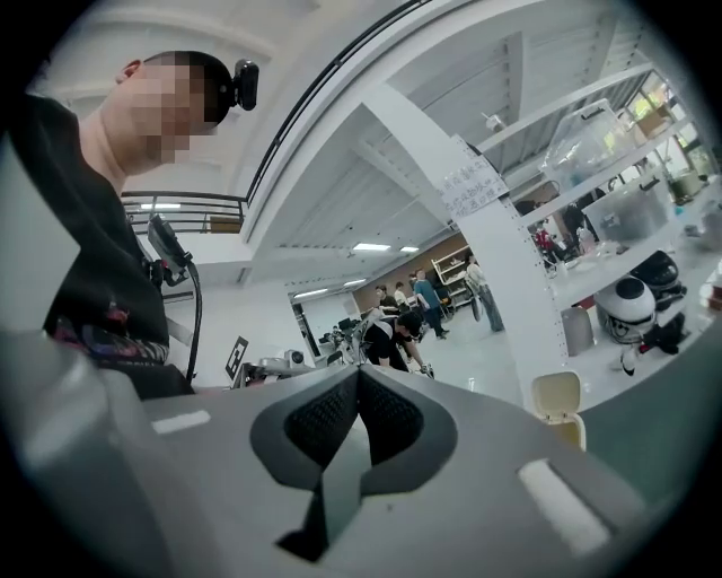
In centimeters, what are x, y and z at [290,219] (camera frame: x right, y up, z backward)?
(-85.3, 79.0, -187.5)

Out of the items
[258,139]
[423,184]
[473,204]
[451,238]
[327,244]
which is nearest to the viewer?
[473,204]

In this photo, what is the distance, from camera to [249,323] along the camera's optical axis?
9.770 feet

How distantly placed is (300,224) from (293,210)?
679 millimetres

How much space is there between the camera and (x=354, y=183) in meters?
2.06

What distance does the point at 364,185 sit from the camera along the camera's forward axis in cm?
217.6

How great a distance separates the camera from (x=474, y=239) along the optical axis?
655 mm

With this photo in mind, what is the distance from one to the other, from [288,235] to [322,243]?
82.9cm

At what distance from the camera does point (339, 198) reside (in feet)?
7.31

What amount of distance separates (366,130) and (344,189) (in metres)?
1.01

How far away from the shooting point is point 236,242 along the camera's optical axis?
2.16 metres

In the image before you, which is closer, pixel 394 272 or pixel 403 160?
pixel 403 160

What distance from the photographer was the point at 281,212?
1.68 metres

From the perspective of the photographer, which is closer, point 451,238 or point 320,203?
point 320,203

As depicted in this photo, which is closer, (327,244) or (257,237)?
(257,237)

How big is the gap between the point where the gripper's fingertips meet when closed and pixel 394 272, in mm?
4929

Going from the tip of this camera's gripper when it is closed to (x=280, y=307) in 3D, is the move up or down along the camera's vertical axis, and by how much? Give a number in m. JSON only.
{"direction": "down", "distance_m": 0.439}

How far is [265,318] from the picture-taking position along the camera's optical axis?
323.6cm

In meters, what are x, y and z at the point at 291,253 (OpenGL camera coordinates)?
(-1.234, 0.565, -2.839)

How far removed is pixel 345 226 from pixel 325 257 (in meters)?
0.84

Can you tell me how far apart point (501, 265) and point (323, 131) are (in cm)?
155.6

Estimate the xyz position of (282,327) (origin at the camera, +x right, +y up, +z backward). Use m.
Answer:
(-1.714, -0.916, -3.430)

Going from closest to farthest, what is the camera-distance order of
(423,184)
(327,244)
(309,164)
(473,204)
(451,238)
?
(473,204) → (309,164) → (423,184) → (327,244) → (451,238)

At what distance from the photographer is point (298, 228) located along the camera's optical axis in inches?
97.62

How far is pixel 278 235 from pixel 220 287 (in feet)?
6.47

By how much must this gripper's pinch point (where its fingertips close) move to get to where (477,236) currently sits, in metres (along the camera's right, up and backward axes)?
(0.511, 0.267, -0.537)

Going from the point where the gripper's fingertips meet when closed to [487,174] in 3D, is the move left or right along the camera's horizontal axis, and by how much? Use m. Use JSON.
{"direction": "right", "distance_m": 0.554}
